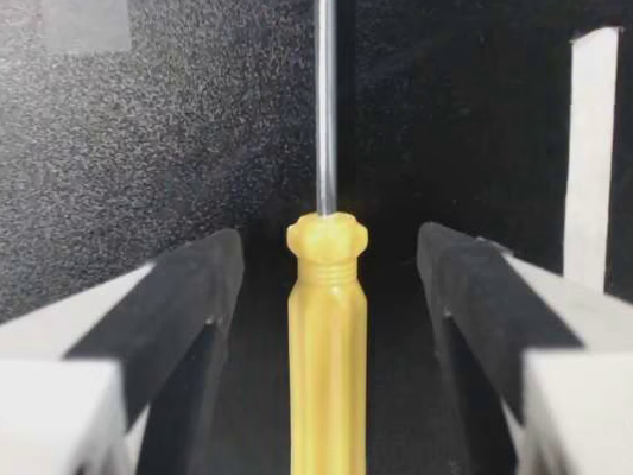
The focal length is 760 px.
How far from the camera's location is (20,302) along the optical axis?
0.591 feet

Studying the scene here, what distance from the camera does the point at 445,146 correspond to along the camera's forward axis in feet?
0.555

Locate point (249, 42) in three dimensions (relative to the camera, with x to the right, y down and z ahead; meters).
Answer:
(-0.014, -0.042, 0.164)

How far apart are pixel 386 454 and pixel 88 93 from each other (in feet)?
0.365

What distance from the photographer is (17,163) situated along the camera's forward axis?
17.2 cm

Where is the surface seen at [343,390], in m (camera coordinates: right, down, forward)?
(0.006, 0.031, 0.154)

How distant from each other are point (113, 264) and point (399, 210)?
0.222 ft

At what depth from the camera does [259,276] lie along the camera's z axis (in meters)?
0.177

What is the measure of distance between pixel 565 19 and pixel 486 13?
1.7 centimetres

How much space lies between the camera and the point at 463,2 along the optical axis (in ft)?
0.532

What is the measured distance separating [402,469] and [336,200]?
2.78 inches

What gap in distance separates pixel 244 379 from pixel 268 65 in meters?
0.075

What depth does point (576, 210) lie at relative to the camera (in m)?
0.172

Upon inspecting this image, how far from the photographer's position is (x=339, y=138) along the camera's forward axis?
16.8 cm

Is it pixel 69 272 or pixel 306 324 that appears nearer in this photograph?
pixel 306 324

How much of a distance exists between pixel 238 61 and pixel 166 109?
0.76 inches

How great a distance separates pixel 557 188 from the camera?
0.171 metres

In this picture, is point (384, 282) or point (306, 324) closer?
point (306, 324)

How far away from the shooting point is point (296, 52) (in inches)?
6.47

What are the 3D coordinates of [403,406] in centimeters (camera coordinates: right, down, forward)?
(2.1, 4.1, 18.5)
